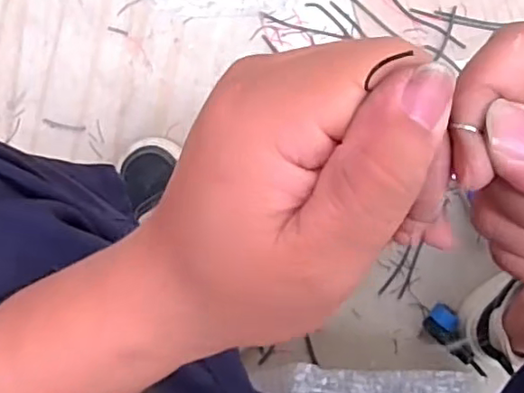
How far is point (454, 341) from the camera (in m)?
0.690
